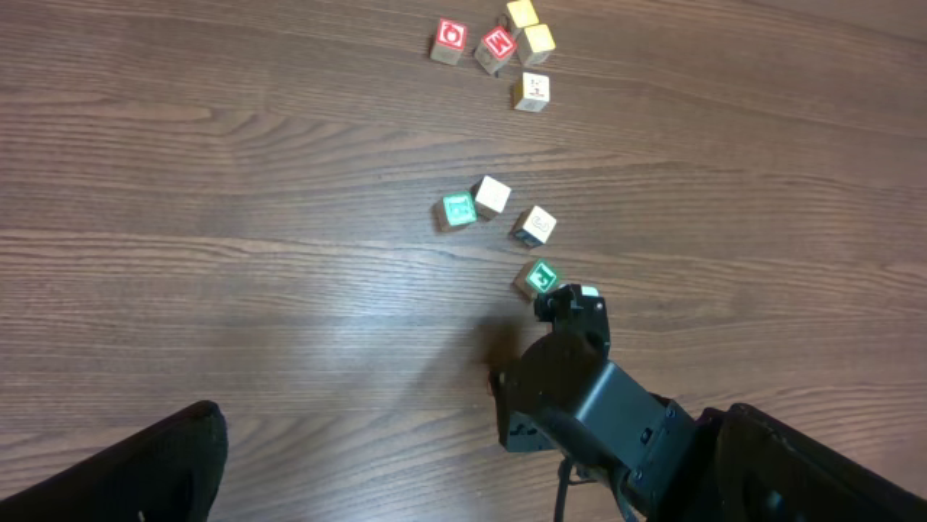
* **L/R of the pale block seen at (x=490, y=190) w.r.t. gripper:** right
* **camera range to the pale block seen at (x=490, y=190):** 47.5 centimetres
